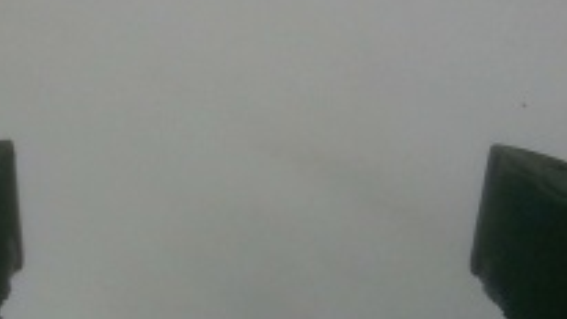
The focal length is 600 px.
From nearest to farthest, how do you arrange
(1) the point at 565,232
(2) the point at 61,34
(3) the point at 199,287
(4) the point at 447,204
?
(1) the point at 565,232 < (3) the point at 199,287 < (4) the point at 447,204 < (2) the point at 61,34

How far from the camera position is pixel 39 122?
25.7 cm

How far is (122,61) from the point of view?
0.284 m

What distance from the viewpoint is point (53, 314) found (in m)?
0.199

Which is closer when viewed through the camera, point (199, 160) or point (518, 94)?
point (199, 160)

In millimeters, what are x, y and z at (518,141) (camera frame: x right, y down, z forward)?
(92, -8, 255)

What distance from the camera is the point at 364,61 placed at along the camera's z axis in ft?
0.935

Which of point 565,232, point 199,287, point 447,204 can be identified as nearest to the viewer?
point 565,232

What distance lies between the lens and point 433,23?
0.992ft

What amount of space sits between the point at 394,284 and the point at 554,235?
0.130 m

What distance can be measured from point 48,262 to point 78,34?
135mm

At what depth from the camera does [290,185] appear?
0.782ft

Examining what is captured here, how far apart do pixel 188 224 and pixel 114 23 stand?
0.134m

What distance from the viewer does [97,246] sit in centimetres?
21.8

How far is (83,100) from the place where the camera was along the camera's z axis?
0.266 metres

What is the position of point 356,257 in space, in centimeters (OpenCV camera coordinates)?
(2.5, 3.4, 21.9)

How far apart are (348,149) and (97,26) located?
0.148m

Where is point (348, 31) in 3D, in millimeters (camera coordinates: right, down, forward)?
(30, -63, 299)

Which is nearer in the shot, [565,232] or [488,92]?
[565,232]

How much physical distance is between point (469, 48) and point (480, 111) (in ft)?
0.136

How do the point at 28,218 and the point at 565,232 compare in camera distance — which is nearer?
the point at 565,232

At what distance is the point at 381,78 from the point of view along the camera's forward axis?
278 millimetres

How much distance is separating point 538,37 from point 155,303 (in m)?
0.214
